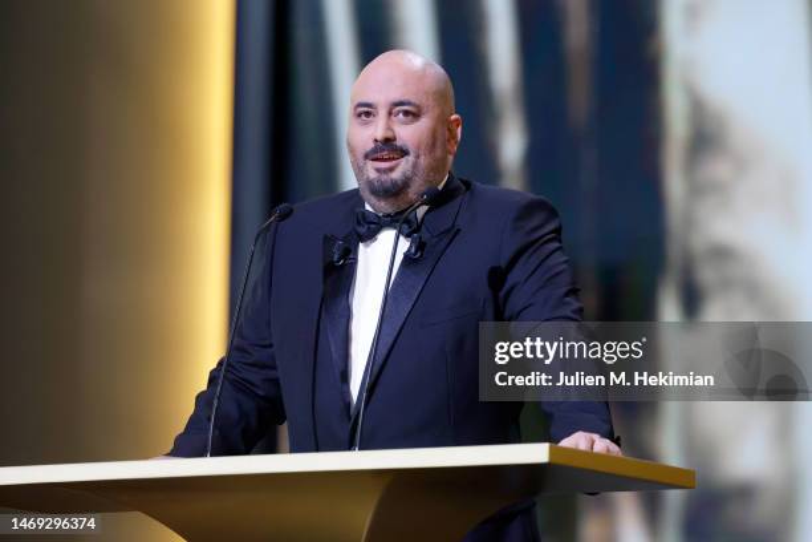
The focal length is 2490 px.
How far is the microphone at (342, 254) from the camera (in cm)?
473.4
